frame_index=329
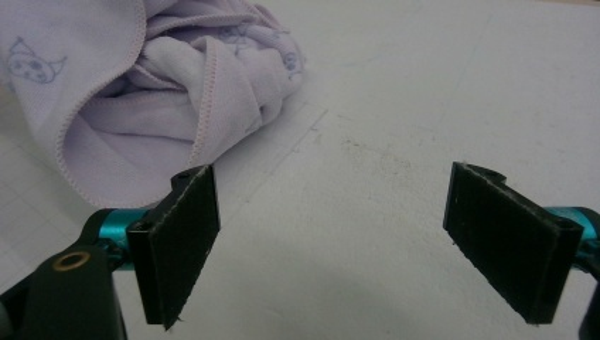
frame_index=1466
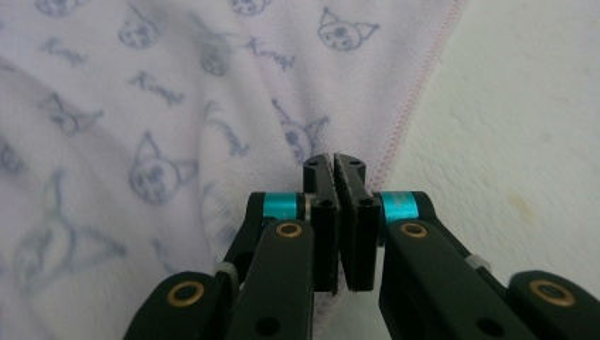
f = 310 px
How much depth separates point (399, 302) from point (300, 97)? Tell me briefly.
Estimated 50 millimeters.
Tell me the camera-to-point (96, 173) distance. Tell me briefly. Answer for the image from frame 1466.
It's about 106 millimeters away.
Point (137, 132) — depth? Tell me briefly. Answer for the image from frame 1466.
It's about 114 millimeters away.
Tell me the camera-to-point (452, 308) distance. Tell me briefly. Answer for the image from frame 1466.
Estimated at 50 millimeters.
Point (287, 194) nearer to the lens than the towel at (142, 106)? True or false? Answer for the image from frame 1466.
True
